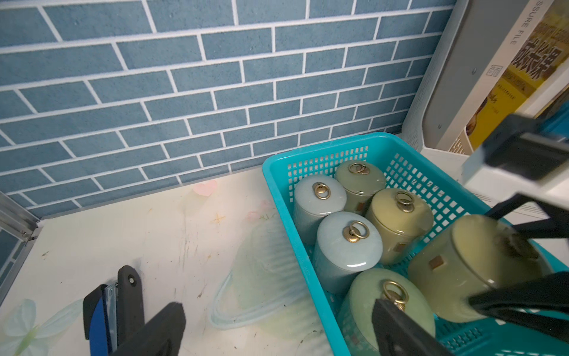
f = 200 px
Left or right of the claw is the grey canister at [348, 249]?
Answer: right
What's the hand-relative offset to the turquoise basket at [487, 336] in inches? Roughly is fine.
Answer: 10 in to the right, 7 in down, 3 in forward
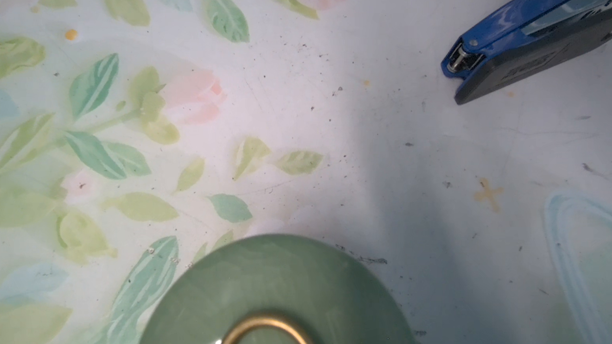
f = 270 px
Left or right of the claw is the stapler at [553, 24]?
Answer: right
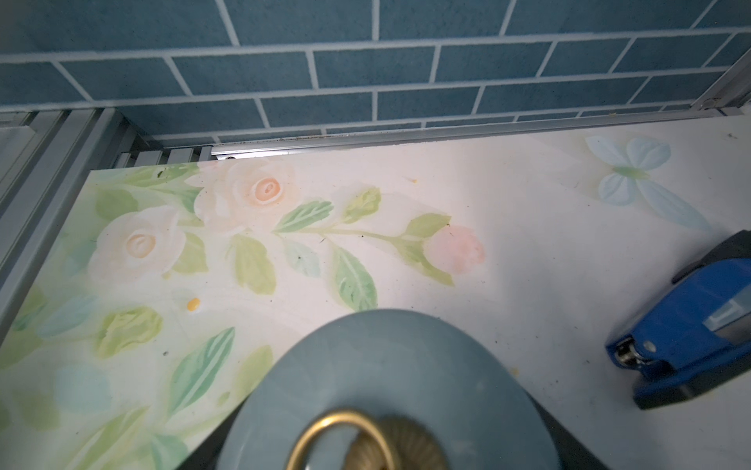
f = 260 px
Left or right of the claw is the stapler at [684, 341]?
Answer: right
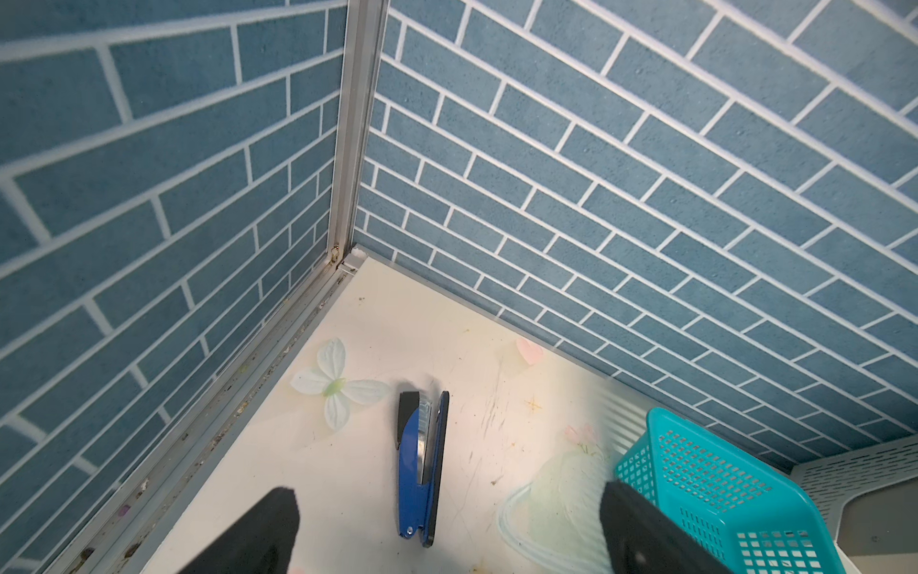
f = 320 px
Left or right of the claw is the stapler at [422, 425]?
Answer: left
